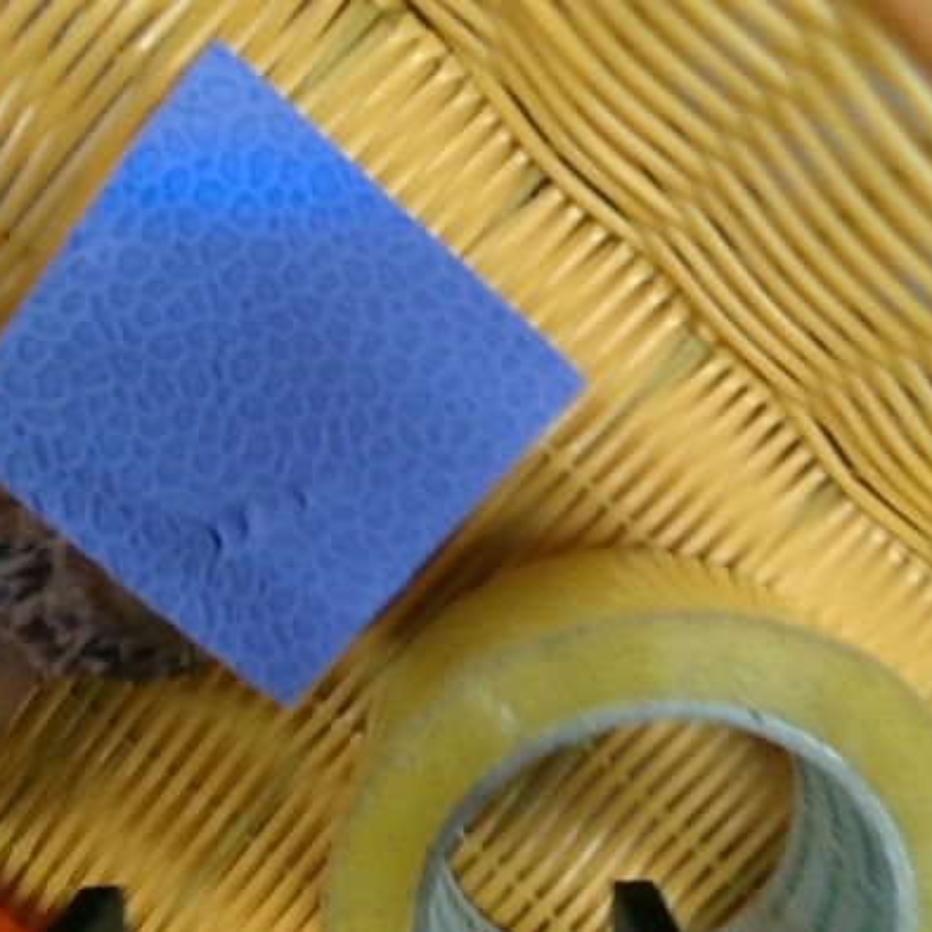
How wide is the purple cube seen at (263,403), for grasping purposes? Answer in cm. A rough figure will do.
6 cm

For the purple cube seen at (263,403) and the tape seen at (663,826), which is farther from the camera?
The tape

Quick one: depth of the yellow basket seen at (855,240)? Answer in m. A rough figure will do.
0.13 m

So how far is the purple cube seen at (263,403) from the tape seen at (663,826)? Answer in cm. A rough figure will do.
13 cm

